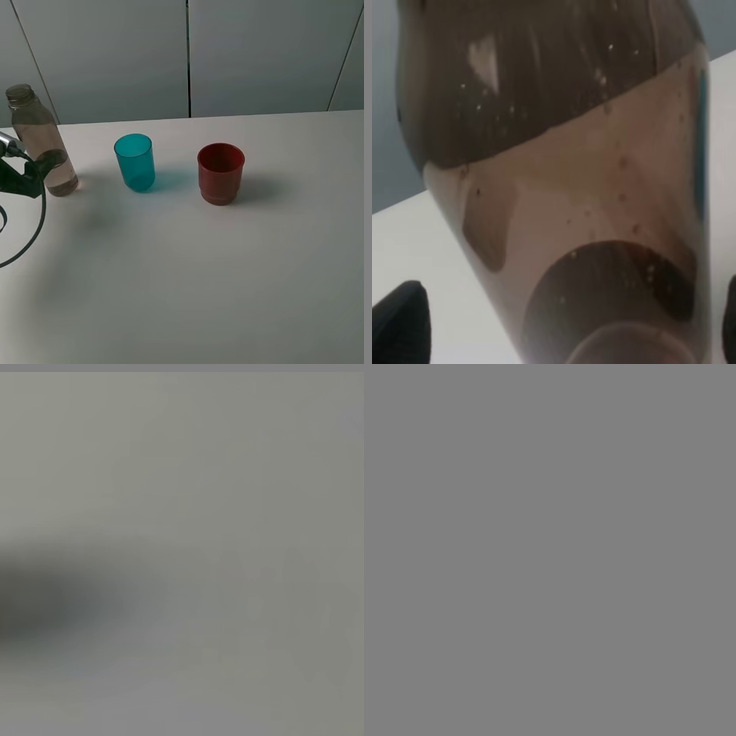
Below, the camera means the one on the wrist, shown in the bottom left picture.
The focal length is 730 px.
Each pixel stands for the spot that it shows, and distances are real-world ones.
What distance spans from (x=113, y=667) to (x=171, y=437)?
0.210 m

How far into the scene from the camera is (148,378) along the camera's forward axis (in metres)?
0.606

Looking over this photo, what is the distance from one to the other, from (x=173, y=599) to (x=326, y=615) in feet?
0.305

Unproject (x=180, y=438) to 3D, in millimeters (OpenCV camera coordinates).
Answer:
(-1, -87, 555)

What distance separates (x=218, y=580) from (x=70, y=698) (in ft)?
0.387

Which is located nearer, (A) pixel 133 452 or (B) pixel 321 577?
(B) pixel 321 577

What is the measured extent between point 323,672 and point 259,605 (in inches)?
2.32

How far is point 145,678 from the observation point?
412 millimetres

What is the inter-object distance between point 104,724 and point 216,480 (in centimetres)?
20.3

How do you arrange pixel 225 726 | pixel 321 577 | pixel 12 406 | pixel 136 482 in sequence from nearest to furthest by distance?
pixel 225 726 → pixel 321 577 → pixel 136 482 → pixel 12 406

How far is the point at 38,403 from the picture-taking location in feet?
1.953

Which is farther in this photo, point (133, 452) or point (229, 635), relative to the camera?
point (133, 452)

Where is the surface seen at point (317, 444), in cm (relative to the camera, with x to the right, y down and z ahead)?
(9.9, -8.0, 53.8)

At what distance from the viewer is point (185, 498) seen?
1.674 ft

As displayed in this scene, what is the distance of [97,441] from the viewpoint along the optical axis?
559 millimetres

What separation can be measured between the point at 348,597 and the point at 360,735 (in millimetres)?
91

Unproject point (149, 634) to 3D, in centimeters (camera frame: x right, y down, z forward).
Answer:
(-1.9, 4.8, 43.2)

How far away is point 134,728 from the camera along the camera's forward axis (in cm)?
39.0

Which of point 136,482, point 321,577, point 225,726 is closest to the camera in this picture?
point 225,726

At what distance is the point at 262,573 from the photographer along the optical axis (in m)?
0.458

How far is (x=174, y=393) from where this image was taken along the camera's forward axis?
0.591 m

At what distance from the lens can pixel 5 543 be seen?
0.492 meters
